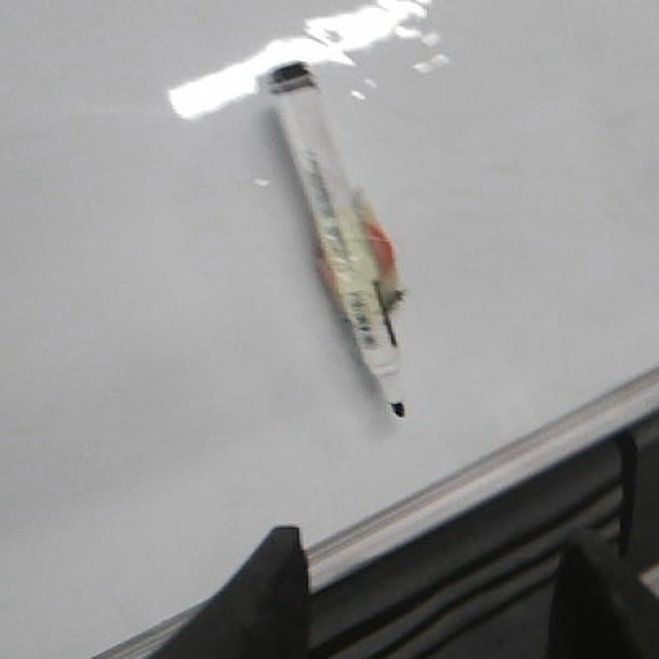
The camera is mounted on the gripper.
is it lined up with the marker within 2 in or not
A) No
B) Yes
B) Yes
What's the left-right separation from the fingertips to the whiteboard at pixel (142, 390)?
A) right: 4.2 in
B) left: 4.2 in
B) left: 4.2 in
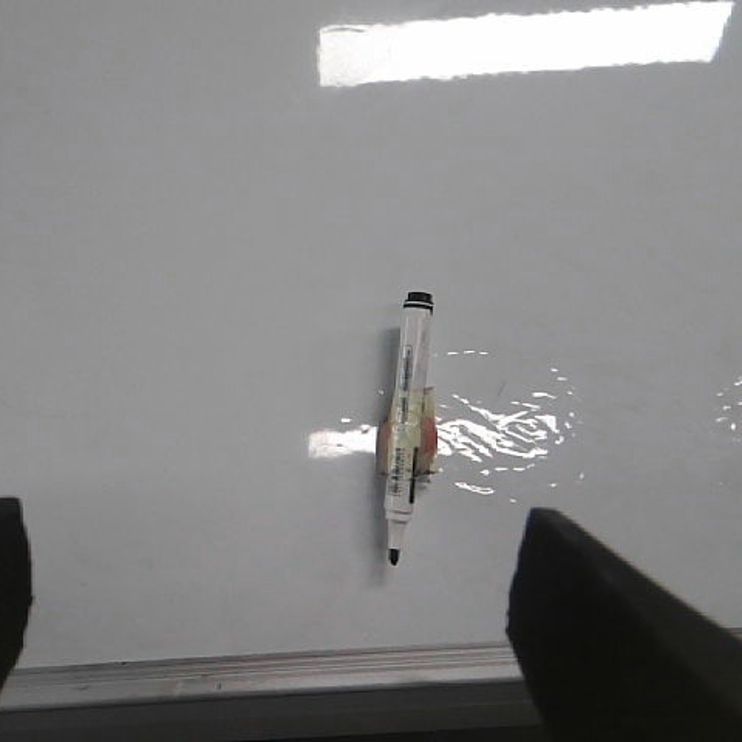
What's the left-right separation from the fingertips to the marker?
A) right: 2.7 in
B) left: 2.7 in
A) right: 2.7 in
